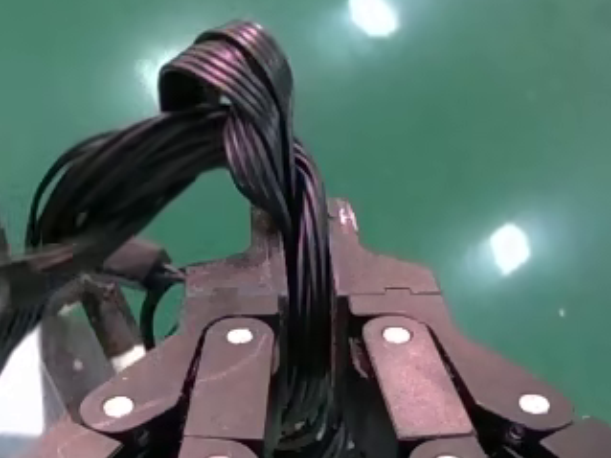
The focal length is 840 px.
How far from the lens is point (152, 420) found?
0.099 m

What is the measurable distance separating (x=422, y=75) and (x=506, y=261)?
56.1 cm

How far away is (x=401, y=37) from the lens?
2343mm

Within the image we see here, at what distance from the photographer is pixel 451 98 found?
7.875ft

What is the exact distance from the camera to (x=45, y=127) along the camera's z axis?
154.3cm

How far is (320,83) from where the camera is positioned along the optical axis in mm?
2070

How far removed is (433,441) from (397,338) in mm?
22

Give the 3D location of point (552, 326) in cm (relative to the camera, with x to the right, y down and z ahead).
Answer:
(67.8, 27.1, 236.6)

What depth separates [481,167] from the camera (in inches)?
93.97

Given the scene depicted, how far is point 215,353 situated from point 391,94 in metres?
2.172

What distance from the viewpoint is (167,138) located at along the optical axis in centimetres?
15.0

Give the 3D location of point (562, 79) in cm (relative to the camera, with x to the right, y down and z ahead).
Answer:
(84.9, -49.9, 284.6)

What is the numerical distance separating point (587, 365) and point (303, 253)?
7.967 feet

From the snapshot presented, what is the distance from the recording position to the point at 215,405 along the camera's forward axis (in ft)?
0.328

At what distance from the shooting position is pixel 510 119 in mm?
2561

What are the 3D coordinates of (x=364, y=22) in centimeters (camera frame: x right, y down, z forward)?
(15.5, -55.7, 226.2)
